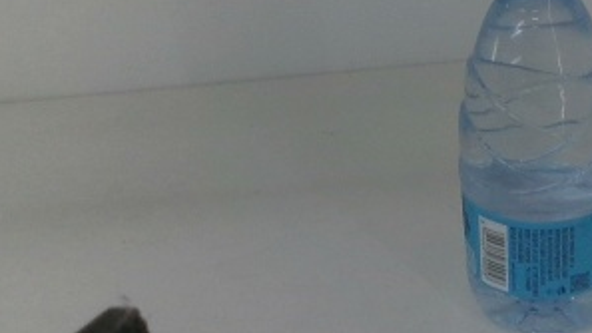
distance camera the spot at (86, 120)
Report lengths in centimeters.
~62.8 cm
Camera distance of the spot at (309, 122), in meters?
~0.585 m
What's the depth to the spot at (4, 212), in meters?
~0.529 m
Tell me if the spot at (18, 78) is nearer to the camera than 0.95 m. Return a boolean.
true
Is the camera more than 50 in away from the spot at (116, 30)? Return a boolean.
false
